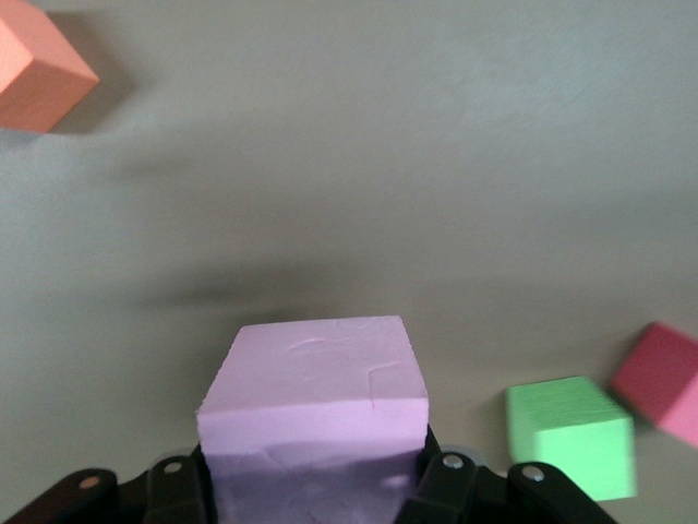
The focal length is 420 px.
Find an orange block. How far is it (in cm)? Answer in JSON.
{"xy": [45, 75], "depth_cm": 26.5}
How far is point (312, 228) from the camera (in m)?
0.32
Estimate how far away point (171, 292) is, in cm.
33.0
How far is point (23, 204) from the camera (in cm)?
32.4
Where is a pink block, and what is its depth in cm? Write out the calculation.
Pixel: (313, 414)
Edges: (197, 420), (426, 420)
Size in pixels = 426 - 197 = 229 px
Physical size ≈ 6.2 cm
Distance from the camera = focal length * physical size / size in pixels = 420 * 6.2 / 229 = 11.4 cm
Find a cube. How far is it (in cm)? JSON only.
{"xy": [565, 425], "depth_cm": 27.5}
